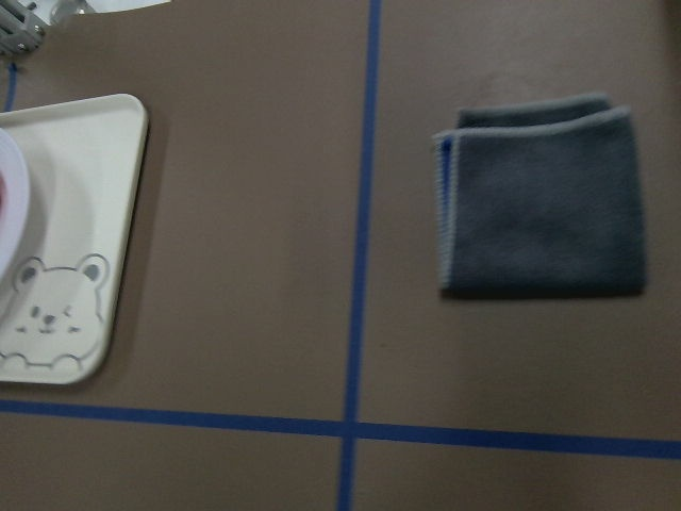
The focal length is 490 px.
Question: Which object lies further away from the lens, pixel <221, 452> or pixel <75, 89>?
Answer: pixel <75, 89>

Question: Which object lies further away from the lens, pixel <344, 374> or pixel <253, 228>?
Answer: pixel <253, 228>

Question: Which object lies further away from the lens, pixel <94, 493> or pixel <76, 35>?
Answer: pixel <76, 35>

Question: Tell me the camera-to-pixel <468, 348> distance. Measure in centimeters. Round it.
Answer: approximately 33 cm

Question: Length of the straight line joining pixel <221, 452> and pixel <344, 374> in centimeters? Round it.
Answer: approximately 11 cm

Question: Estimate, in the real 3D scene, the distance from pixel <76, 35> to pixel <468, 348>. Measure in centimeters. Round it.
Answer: approximately 51 cm

